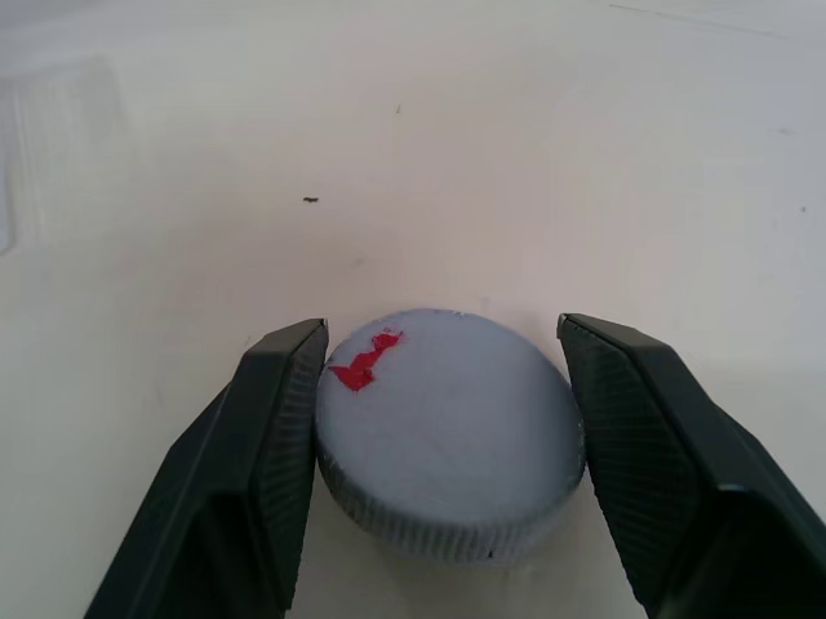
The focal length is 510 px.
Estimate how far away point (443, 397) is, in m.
0.086
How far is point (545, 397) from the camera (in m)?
0.088
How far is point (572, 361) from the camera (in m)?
0.094
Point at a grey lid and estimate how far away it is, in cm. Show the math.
Pixel: (445, 446)
Endpoints: (316, 435), (584, 435)
Apparent size = 584 − 316 = 268 px
Physical size ≈ 4.4 cm
Depth = focal length × physical size / apparent size = 510 × 4.4 / 268 = 8.4 cm
